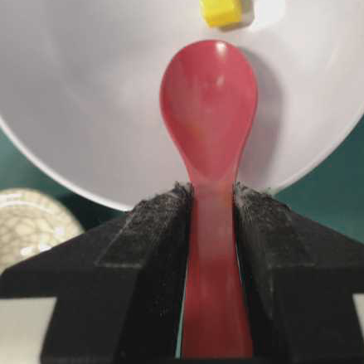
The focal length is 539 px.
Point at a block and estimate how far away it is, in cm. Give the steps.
Location: (221, 6)
Opposite edges: (201, 11), (240, 2)
Size in pixels = sqrt((240 - 201)^2 + (11 - 2)^2) = 40 px
Real size: about 1.7 cm
Depth = focal length * real size / size in pixels = 539 * 1.7 / 40 = 22.9 cm
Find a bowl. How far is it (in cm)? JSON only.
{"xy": [69, 68], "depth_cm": 21.8}
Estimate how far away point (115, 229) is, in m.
0.108
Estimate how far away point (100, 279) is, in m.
0.083
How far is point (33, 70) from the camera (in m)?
0.204
